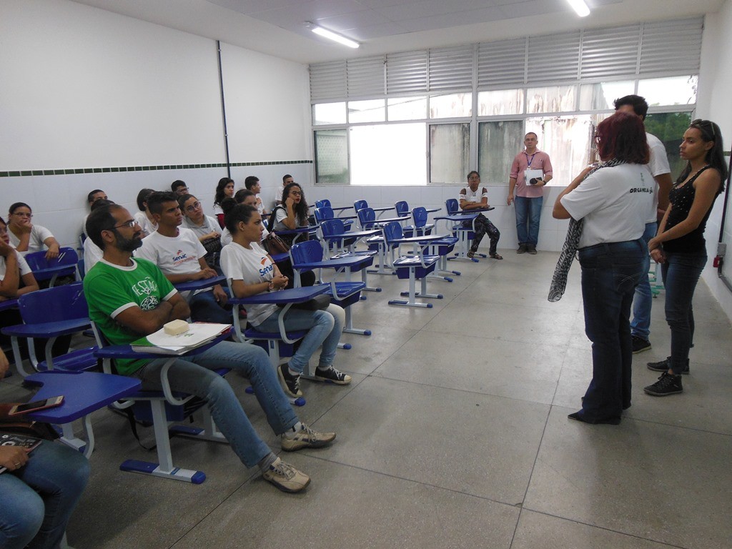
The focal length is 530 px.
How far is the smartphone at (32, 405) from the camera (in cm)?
168.8
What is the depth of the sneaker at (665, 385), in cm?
325.2
